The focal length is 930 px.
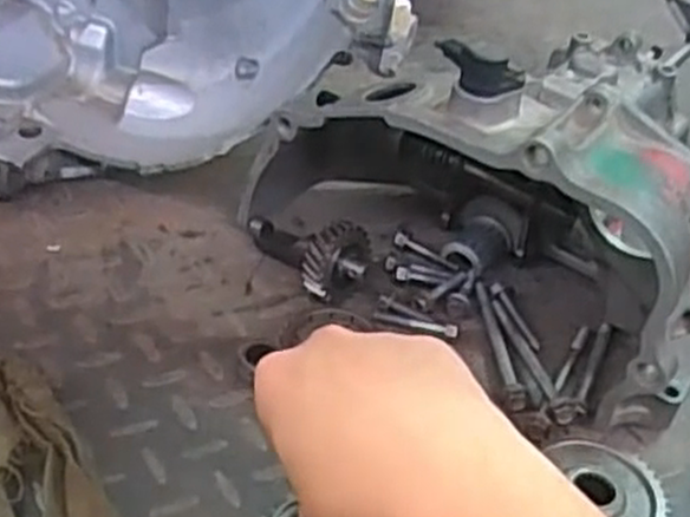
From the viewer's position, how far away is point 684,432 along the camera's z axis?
20.72 inches

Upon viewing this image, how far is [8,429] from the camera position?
0.463 metres

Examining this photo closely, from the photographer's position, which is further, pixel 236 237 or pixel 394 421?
pixel 236 237

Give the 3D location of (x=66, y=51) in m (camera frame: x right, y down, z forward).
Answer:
(-0.194, -0.144, 0.642)

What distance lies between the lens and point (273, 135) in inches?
22.02

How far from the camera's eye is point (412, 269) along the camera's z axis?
0.599m

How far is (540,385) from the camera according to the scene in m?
0.527

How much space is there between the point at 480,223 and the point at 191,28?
0.234 m

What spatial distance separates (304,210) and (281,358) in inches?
12.40

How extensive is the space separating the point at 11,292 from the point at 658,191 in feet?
1.228

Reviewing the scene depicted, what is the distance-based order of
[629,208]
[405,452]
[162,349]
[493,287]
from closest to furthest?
[405,452] → [629,208] → [162,349] → [493,287]

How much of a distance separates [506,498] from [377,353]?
7.9cm

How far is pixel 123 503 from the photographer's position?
446mm

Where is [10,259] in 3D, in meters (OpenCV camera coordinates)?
(-0.210, 0.000, 0.579)

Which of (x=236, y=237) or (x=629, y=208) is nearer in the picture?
(x=629, y=208)

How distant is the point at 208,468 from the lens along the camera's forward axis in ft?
1.538

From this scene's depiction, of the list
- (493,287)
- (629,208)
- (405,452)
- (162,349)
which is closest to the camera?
(405,452)

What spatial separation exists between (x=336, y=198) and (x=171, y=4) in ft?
0.574

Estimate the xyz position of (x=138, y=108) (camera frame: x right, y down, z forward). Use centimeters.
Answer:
(-14.0, -10.3, 62.9)

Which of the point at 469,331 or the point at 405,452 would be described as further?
the point at 469,331

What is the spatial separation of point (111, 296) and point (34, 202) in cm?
11.2

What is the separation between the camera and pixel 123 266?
23.14 inches

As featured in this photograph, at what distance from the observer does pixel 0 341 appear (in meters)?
0.524
